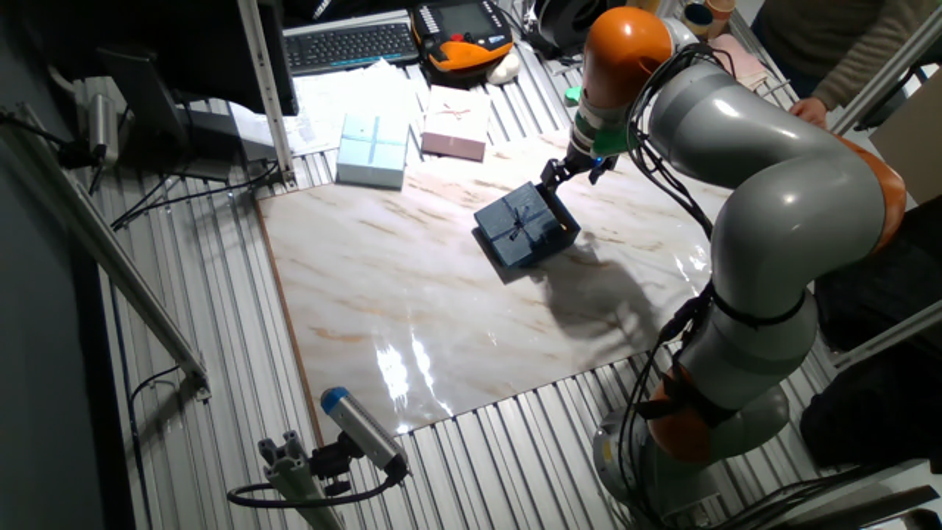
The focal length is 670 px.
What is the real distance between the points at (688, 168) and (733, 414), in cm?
34.0
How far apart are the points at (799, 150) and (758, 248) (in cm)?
15.6
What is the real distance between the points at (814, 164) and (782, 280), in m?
0.134
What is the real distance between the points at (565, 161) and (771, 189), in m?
0.557
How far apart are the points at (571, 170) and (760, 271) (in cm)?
57.9
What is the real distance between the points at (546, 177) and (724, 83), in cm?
46.7
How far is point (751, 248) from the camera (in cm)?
71.7
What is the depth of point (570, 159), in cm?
123.2
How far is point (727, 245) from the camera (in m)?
0.742
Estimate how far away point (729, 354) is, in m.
0.869
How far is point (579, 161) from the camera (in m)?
1.216
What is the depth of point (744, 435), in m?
0.954
